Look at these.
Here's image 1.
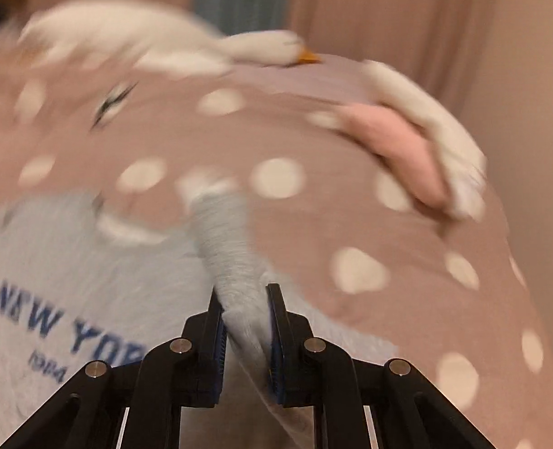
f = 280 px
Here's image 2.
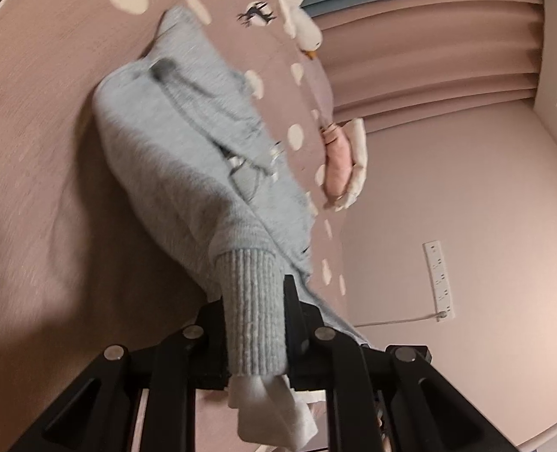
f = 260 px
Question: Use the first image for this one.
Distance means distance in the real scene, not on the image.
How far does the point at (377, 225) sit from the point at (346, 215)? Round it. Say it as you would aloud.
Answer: five centimetres

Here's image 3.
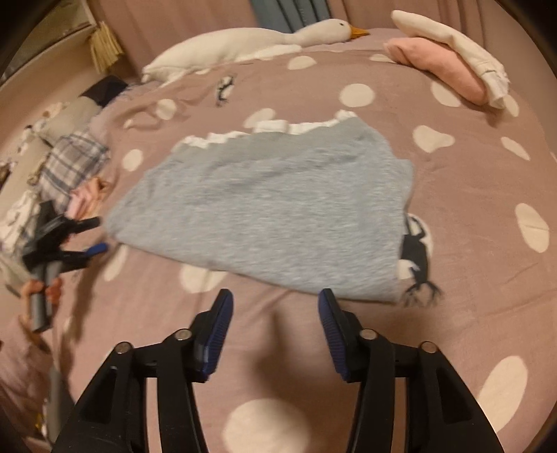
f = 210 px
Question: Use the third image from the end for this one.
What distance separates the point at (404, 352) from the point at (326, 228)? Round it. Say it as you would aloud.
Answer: eighteen centimetres

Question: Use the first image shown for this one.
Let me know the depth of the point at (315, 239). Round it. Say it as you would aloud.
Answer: thirty-three centimetres

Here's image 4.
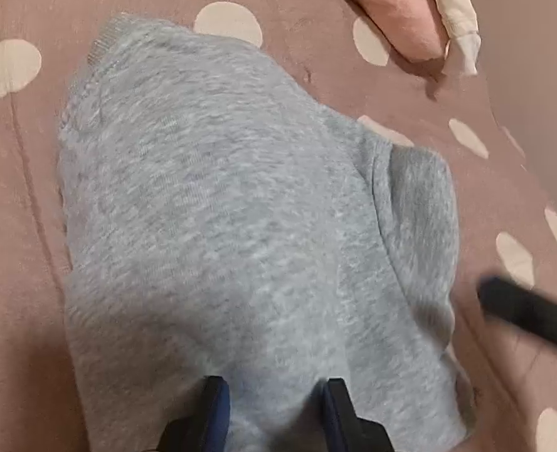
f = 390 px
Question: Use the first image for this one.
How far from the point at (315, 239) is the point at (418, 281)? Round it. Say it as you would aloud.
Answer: fourteen centimetres

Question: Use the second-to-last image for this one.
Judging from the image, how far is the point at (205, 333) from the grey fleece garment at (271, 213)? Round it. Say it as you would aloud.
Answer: sixteen centimetres

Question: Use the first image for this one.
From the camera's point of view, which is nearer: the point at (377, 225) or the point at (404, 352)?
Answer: the point at (404, 352)

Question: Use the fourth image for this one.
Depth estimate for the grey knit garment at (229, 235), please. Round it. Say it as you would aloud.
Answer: thirteen centimetres

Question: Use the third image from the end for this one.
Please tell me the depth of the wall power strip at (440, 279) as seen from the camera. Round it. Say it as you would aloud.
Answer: one hundred eleven centimetres

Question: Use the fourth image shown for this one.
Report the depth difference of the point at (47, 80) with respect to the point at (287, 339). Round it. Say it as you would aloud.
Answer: ten centimetres

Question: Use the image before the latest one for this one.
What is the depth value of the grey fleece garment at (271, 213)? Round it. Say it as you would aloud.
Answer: twenty-two centimetres

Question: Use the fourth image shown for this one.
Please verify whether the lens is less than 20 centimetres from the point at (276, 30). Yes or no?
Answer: no

